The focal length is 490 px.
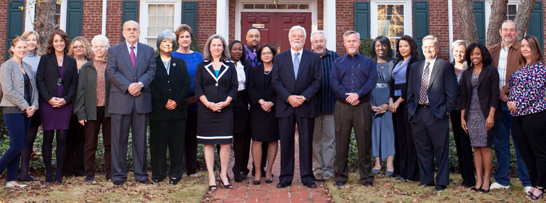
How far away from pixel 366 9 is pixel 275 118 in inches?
285

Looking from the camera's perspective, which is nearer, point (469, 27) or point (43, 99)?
point (43, 99)

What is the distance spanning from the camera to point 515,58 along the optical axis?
534 cm

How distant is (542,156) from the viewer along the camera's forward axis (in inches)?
192

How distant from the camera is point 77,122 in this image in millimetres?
6105

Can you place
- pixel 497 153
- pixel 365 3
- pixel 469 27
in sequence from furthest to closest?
1. pixel 365 3
2. pixel 469 27
3. pixel 497 153

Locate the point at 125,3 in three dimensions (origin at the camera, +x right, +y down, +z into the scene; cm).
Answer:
(-374, -248, 1229)

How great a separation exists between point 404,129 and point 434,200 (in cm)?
134

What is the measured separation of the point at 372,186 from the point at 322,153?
3.20ft

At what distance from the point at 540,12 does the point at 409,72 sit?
8.49 metres

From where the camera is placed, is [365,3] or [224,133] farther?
[365,3]

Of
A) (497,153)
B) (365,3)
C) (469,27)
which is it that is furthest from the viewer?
(365,3)

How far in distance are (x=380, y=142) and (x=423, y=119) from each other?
3.73ft

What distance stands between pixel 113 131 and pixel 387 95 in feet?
11.3

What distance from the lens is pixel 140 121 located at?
5699 millimetres

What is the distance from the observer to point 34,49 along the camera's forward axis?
5.89 m

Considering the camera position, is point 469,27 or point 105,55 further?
point 469,27

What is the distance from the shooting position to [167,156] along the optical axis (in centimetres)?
705

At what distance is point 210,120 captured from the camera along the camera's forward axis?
18.3ft

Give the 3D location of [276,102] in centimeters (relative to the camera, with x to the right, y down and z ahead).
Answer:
(4, 1, 582)

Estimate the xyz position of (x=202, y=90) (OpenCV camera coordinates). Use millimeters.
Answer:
(-814, -128, 5602)

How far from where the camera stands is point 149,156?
7.04m

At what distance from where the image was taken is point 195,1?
12.3 meters
